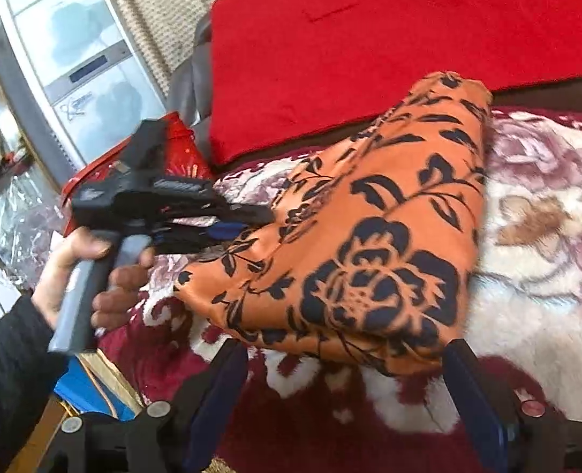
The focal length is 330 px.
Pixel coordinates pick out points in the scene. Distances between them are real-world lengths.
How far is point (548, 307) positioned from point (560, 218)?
0.288 feet

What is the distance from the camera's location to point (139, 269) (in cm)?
27.0

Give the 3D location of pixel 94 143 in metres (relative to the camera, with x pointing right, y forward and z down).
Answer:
(-0.857, 1.203, -0.400)

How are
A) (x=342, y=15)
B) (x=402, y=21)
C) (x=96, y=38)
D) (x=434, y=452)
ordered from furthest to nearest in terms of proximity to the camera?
1. (x=96, y=38)
2. (x=342, y=15)
3. (x=402, y=21)
4. (x=434, y=452)

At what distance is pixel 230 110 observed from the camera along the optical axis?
0.823 metres

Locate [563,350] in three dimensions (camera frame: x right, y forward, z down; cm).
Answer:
(14.5, 12.6, 6.1)

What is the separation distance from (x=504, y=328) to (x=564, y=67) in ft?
1.472

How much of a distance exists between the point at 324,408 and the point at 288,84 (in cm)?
66.9

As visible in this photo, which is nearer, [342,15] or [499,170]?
[499,170]

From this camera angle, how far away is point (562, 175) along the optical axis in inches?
8.78

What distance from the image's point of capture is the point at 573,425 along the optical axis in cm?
5.1

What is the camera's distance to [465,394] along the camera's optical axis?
8.2 centimetres

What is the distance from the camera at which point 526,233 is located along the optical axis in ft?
0.645

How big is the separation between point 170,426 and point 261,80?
2.611ft

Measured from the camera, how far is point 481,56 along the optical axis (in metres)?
0.410

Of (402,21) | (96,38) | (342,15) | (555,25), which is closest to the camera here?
(555,25)

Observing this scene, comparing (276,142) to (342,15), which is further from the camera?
(276,142)

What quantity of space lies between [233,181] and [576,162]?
594 millimetres

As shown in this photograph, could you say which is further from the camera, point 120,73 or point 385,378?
point 120,73

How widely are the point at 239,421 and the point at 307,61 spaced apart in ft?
2.200

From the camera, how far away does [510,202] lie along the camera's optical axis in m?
0.229

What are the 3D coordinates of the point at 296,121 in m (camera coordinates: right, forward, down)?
(0.008, 0.682, -0.245)

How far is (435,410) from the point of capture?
14.9 cm
